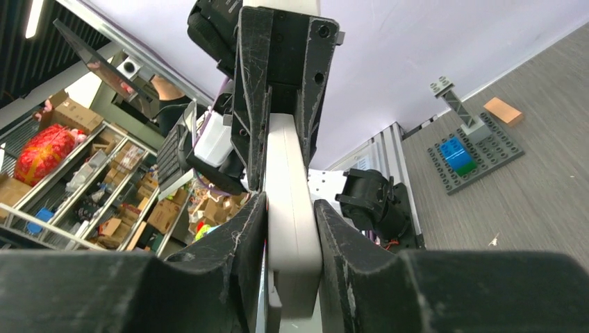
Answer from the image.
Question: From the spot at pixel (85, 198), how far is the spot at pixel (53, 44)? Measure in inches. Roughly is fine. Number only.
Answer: 70

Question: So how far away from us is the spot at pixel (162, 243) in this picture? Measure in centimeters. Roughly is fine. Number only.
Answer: 347

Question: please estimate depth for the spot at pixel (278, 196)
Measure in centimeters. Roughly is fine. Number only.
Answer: 13

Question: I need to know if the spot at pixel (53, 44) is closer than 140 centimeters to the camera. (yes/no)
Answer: no

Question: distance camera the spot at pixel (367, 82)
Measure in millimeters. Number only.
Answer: 702

